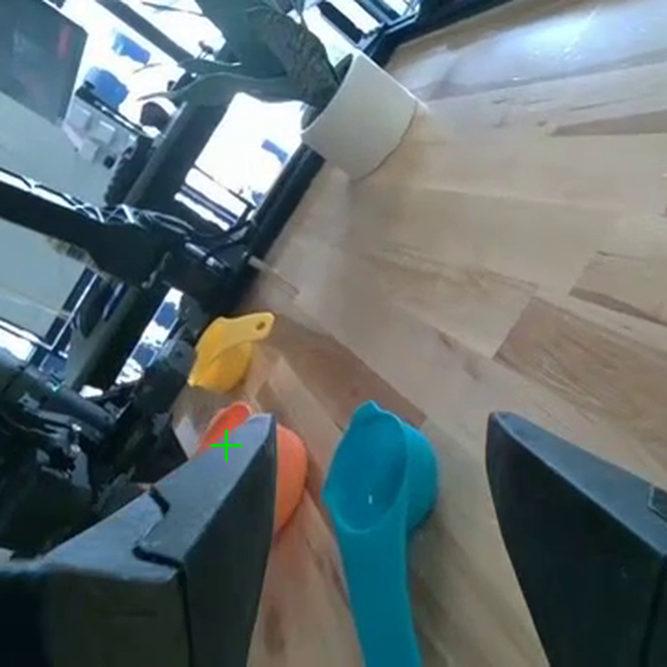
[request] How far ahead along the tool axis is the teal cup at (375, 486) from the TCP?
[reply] 15.7 cm.
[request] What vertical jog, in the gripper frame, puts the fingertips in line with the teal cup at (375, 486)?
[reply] 11.8 cm down.
